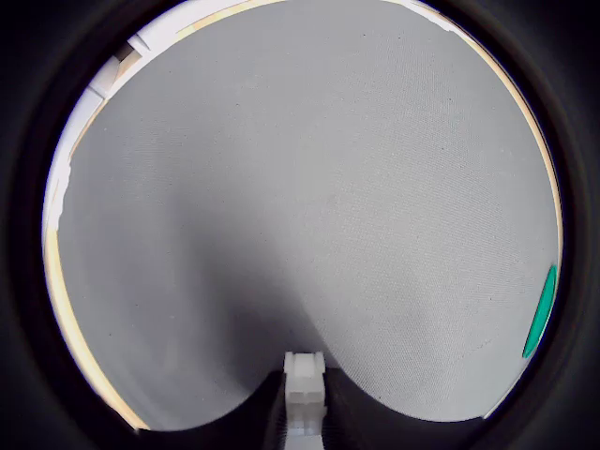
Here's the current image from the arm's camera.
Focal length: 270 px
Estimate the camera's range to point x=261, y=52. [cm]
8.2 cm, roughly.
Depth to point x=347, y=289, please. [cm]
It's roughly 7.7 cm from the lens.
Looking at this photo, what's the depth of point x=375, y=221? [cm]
Maybe 7.7 cm.
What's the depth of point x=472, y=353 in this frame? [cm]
Roughly 7.4 cm from the viewpoint.
